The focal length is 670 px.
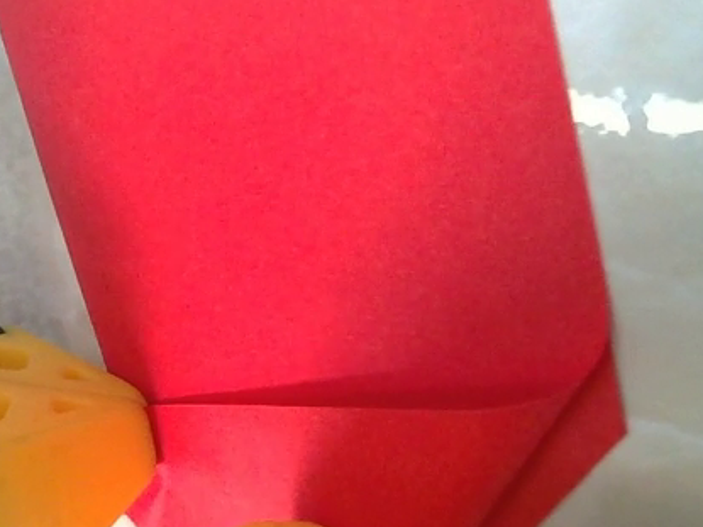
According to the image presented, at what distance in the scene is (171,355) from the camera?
10.3cm

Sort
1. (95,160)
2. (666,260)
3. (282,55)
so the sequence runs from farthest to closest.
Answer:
(95,160), (282,55), (666,260)

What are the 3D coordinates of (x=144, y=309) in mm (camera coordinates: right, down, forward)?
(-34, 7, 106)

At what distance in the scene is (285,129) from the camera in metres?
0.08

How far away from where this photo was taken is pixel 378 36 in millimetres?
68

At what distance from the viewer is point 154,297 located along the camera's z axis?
0.10 metres

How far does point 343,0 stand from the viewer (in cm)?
7.0

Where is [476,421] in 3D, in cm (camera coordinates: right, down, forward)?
(1.3, 1.6, 6.9)

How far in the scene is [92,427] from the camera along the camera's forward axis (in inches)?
3.70

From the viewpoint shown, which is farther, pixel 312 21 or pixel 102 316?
pixel 102 316

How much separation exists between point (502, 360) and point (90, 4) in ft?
0.26

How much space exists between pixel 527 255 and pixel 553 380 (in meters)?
0.01

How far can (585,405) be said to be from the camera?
0.204ft

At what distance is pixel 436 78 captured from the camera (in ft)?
0.21

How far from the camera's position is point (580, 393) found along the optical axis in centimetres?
6.2

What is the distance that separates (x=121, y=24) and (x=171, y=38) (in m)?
0.01

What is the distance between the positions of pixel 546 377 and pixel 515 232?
0.045 ft

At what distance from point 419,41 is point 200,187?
0.04m

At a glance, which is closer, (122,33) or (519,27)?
(519,27)

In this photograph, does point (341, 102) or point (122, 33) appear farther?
point (122, 33)

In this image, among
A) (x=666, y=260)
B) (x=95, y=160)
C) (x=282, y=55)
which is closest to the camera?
(x=666, y=260)

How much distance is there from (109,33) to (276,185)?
0.04 meters

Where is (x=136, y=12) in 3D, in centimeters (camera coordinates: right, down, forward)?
(-3.0, -3.5, 9.2)
